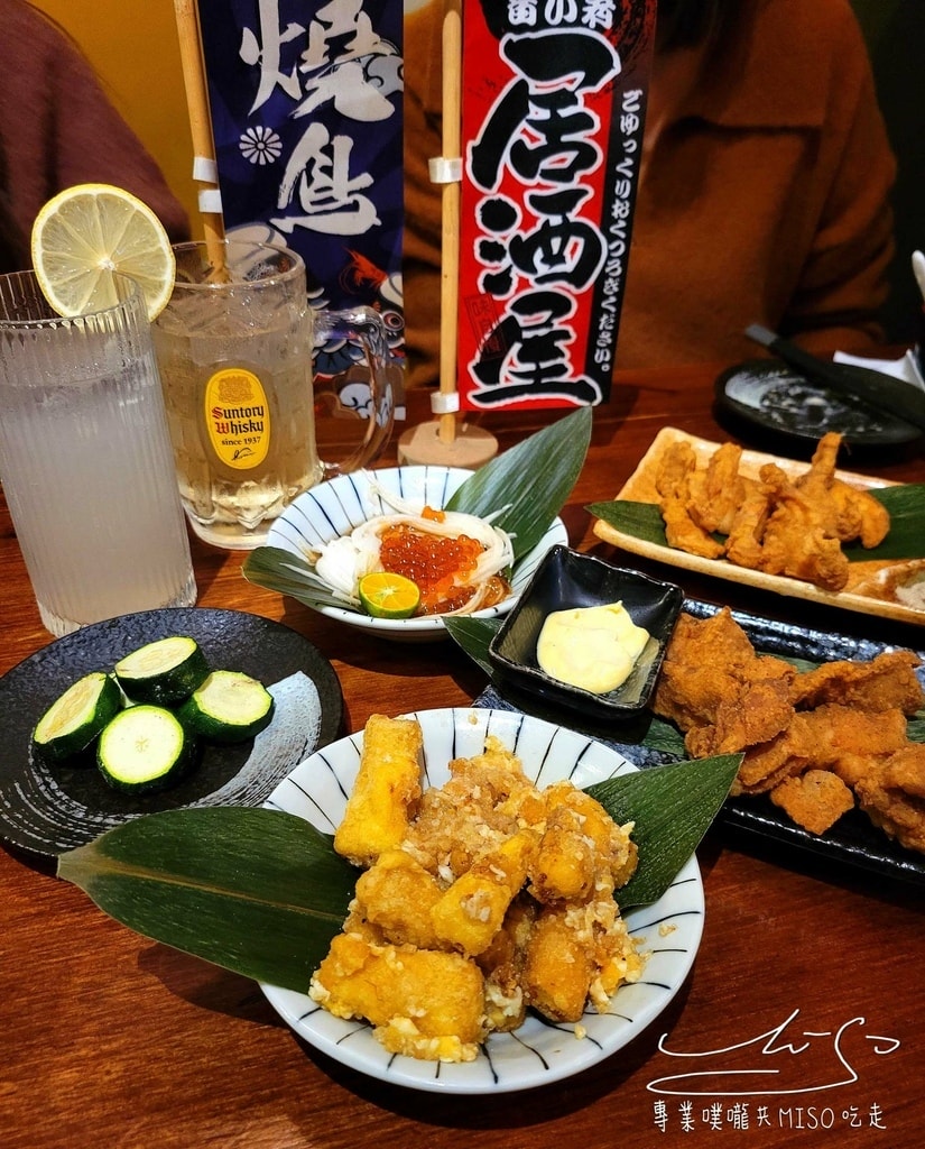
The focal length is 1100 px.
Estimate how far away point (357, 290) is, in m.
0.680
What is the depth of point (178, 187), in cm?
82.4
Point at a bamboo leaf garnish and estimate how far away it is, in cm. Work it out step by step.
Position in the image: (305, 884)
Endpoints: (66, 880), (710, 820)
Apparent size = √((710 − 66)² + (880 − 820)²) = 647 px
Actual size ≈ 22.6 cm
Depth = focal length × actual size ÷ apparent size = 1100 × 22.6 ÷ 647 = 38.4 cm
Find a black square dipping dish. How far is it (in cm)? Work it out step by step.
Position in the image: (582, 591)
Endpoints: (488, 650), (678, 613)
Apparent size = √((678 − 488)² + (650 − 613)²) = 194 px
Actual size ≈ 9.2 cm
Depth = focal length × actual size ÷ apparent size = 1100 × 9.2 ÷ 194 = 52.2 cm
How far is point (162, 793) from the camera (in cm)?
44.2
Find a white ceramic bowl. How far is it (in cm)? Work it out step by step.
Position in the image: (536, 1036)
Endpoints: (360, 732), (588, 1066)
Apparent size = √((588 − 360)² + (1066 − 732)²) = 404 px
Actual size ≈ 13.4 cm
Depth = focal length × actual size ÷ apparent size = 1100 × 13.4 ÷ 404 = 36.5 cm
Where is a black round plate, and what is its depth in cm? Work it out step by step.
Position in the image: (801, 408)
Endpoints: (717, 385), (916, 438)
Apparent size = √((916 − 717)² + (438 − 385)²) = 206 px
Actual size ≈ 14.5 cm
Depth = focal length × actual size ÷ apparent size = 1100 × 14.5 ÷ 206 = 77.4 cm
